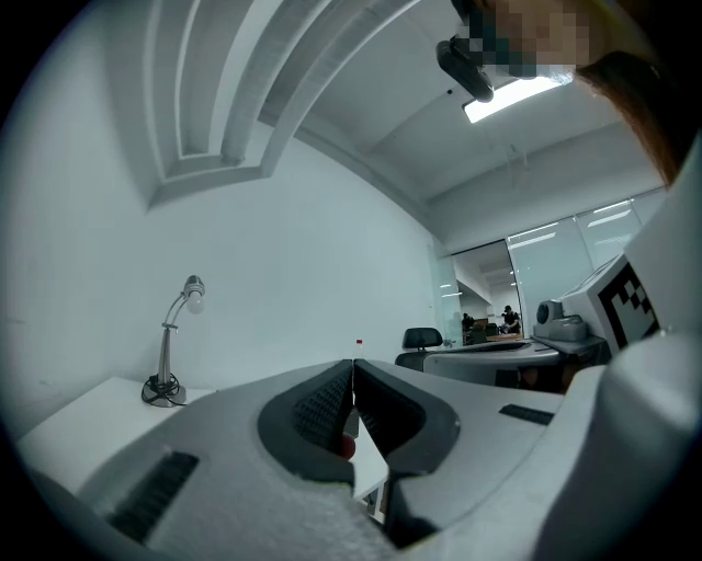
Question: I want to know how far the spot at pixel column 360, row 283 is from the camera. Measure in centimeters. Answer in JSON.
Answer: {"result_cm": 111.6}

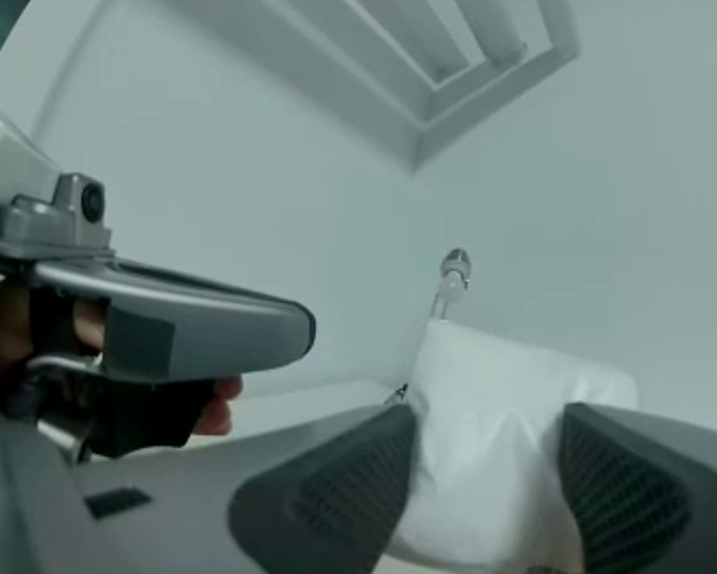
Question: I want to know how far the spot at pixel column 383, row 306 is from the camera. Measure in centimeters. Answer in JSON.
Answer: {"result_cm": 104.0}

